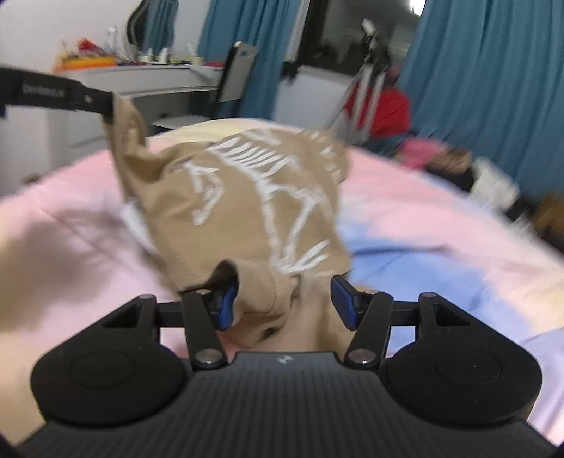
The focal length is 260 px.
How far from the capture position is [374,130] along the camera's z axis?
134.7cm

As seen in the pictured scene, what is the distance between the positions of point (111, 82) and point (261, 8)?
45.37 inches

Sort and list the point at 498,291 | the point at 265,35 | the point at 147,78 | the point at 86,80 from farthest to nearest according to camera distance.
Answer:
the point at 265,35 → the point at 147,78 → the point at 86,80 → the point at 498,291

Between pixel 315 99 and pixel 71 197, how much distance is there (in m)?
1.638

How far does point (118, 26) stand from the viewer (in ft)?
3.250

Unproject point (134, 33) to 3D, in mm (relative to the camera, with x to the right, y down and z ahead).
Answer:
(-957, -1186, 1122)

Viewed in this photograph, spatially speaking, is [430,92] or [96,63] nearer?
[96,63]

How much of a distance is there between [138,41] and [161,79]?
0.484 m

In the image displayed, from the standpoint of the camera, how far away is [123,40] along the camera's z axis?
1.079 metres

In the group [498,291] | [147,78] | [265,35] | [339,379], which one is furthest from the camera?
[265,35]

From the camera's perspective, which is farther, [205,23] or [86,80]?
[205,23]

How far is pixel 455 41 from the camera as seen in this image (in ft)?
3.385

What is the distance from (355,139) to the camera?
1.326 metres

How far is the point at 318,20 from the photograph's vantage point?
59.03 inches

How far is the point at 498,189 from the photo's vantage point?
0.889m

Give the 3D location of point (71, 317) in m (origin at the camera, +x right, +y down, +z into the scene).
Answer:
(-0.204, 0.091, 0.173)

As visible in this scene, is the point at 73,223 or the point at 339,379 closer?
the point at 339,379

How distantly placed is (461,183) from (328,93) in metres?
1.040

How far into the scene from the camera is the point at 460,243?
0.360m

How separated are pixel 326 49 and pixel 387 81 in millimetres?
681

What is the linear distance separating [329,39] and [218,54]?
842 mm

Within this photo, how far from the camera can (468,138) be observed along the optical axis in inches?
51.01

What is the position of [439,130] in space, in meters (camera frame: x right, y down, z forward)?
(0.942, -0.559, 1.341)
